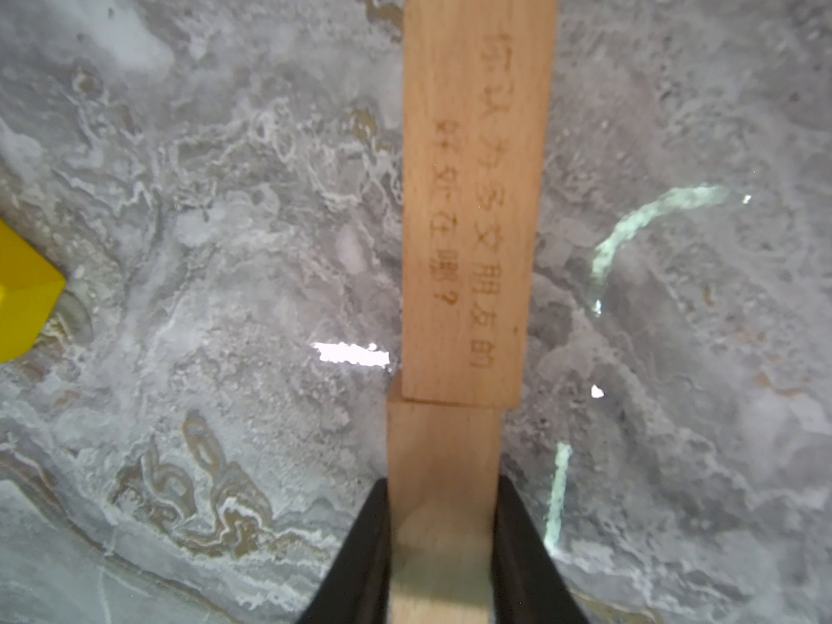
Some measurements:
Can you tell me how I should move the hand, sideways, vertically and forward or back, to get to the wooden block at (479, 17)?
=> Right by 0.6 centimetres, up by 9.8 centimetres, forward by 0.7 centimetres
